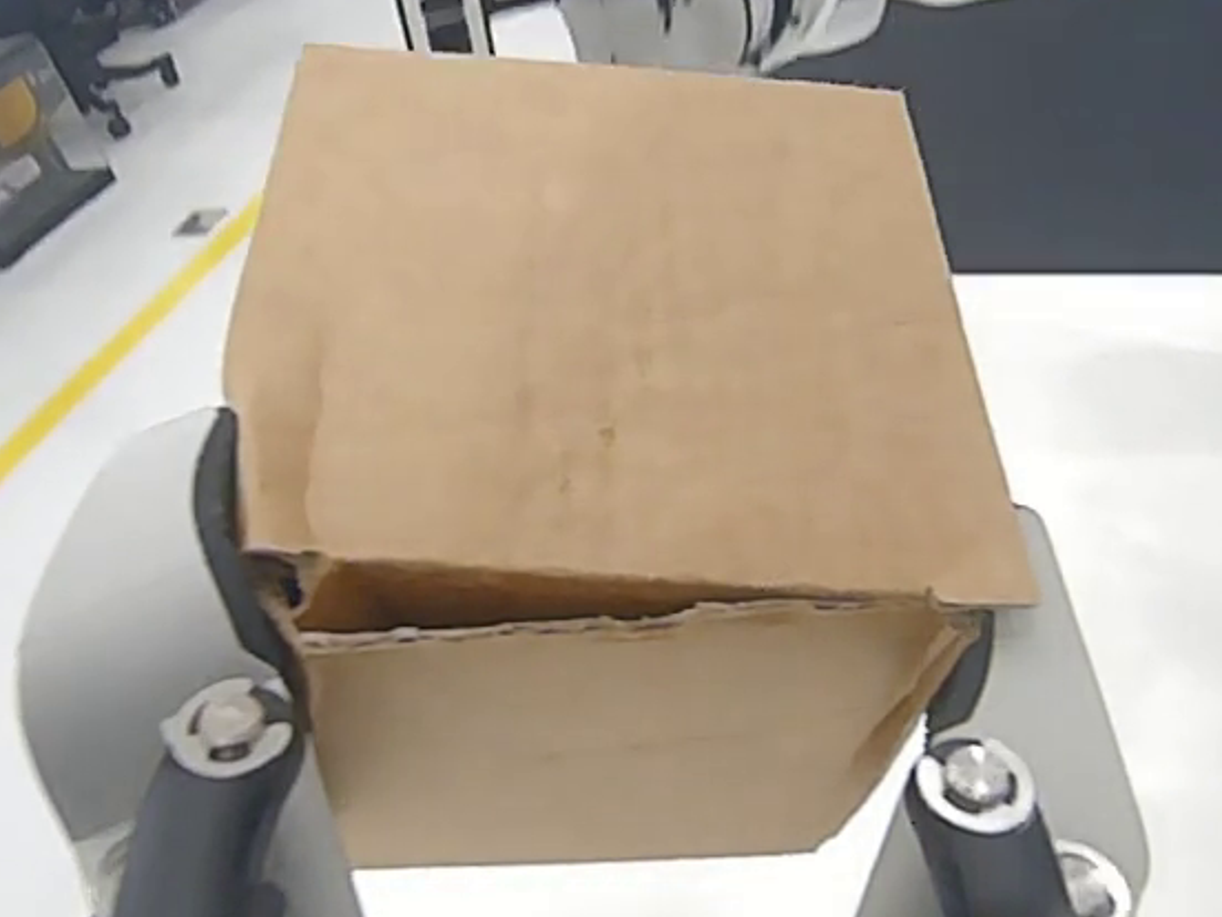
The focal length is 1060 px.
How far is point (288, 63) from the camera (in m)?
3.424
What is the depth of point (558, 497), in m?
0.103
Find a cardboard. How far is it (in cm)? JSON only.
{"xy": [632, 523], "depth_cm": 10.2}
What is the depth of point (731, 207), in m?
0.126
